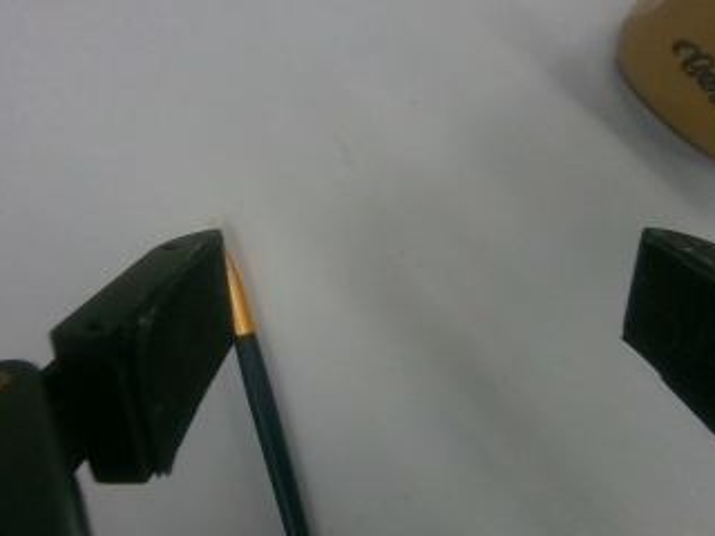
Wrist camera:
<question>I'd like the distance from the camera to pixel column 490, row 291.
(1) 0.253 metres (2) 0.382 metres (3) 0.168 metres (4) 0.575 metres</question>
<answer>3</answer>
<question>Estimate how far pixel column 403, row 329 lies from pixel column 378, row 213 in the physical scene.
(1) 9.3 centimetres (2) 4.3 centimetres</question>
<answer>2</answer>
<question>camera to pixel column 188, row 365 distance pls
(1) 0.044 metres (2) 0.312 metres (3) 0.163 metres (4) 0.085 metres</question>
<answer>4</answer>
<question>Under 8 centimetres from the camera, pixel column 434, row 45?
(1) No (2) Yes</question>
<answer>1</answer>
